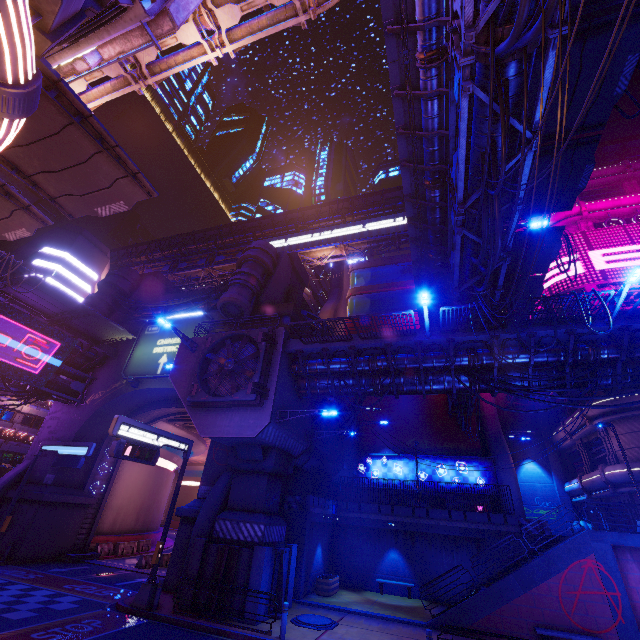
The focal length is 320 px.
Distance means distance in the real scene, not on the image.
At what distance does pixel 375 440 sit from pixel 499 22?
32788mm

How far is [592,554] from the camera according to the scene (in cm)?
1503

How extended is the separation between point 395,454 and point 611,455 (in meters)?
16.5

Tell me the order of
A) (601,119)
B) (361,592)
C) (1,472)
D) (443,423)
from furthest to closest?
(1,472) → (443,423) → (361,592) → (601,119)

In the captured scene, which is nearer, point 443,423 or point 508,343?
point 508,343

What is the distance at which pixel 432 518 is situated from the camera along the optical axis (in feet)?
75.2

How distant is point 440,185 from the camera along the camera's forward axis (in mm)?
14859

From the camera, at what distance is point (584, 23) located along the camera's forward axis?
10.9 m

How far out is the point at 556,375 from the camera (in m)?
15.1

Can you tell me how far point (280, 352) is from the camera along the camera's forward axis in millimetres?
17844

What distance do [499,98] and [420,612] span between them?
23.8m

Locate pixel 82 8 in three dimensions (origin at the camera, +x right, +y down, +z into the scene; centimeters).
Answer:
(-567, -743, 764)

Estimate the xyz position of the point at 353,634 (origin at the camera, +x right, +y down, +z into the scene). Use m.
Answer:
(1.42, 13.36, 13.59)

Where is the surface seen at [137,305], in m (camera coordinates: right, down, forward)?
(-16.96, -1.35, 29.73)

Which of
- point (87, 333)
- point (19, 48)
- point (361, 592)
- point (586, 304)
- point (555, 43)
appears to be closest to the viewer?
point (19, 48)

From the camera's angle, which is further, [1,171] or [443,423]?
[1,171]

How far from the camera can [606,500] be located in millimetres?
25531

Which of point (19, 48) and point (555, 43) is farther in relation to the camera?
point (555, 43)

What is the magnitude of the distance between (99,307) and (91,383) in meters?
7.22

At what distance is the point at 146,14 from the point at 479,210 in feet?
39.6

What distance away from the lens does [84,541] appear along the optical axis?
26.0m

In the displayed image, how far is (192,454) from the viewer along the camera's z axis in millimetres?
44781

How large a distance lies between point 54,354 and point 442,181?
29.8 m
